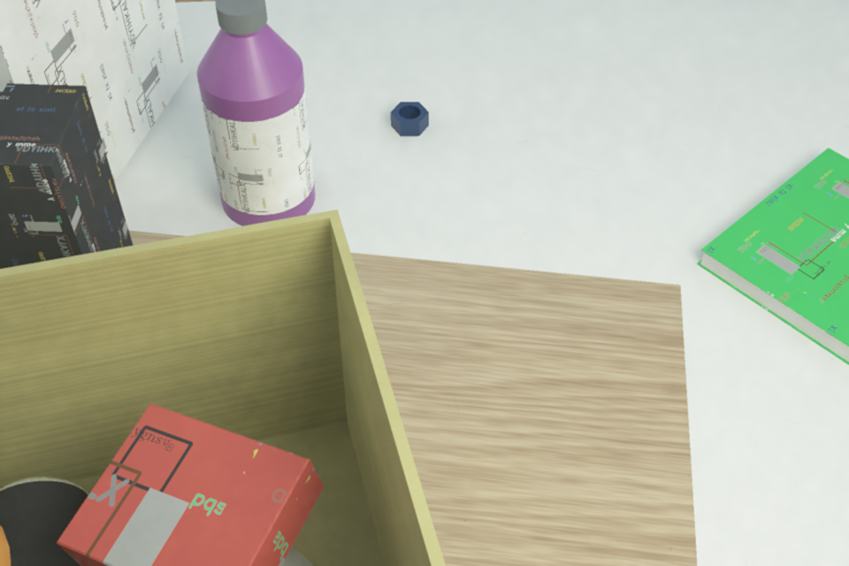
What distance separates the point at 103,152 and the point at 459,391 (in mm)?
250

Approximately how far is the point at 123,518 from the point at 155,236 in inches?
11.70

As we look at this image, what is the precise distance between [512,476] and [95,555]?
238 millimetres

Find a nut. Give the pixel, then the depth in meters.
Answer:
(409, 118), 0.783 meters

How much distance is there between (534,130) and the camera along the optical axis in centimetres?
77.5

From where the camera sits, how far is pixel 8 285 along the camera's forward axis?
17.43 inches

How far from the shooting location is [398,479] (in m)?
0.396

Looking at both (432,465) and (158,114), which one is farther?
(158,114)

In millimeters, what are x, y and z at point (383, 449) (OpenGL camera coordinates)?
(-18, -71, -428)

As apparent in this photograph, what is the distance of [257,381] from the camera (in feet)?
1.768

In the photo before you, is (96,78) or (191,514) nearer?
(191,514)

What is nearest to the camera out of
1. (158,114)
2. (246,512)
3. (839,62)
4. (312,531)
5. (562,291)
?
(246,512)

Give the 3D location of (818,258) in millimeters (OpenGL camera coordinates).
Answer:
(262, 16, -666)

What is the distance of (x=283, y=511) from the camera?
0.427 metres

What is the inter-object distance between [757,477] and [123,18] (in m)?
0.513

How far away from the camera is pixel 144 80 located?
2.446ft

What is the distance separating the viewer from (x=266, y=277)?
18.98 inches

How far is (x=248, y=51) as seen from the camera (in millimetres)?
609
